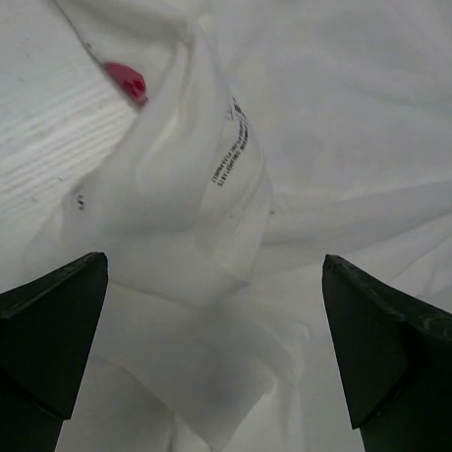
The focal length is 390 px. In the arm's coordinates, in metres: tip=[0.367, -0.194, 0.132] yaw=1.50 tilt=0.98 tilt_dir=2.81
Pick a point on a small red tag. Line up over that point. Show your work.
Small red tag: pixel (128, 78)
Spot straight below the gripper: (158, 252)
Offset right in the image ≈ -0.022 m
Offset up in the image ≈ 0.105 m
Image right, in the arm's axes = (cos(yaw), sin(yaw)) = (cos(1.50), sin(1.50)) = (0.071, 0.997)
Image up, in the arm's axes = (-sin(yaw), cos(yaw)) = (-0.997, 0.071)
Move = offset right × image right + offset up × image up = -0.022 × (0.071, 0.997) + 0.105 × (-0.997, 0.071) = (-0.106, -0.014) m
Target = tip + move = (0.367, -0.194) + (-0.106, -0.014) = (0.261, -0.208) m
Length of the move = √((-0.106)² + (-0.014)²) = 0.107 m
Lined up before the move (within 0.02 m)? 0.107 ≥ 0.02, so no
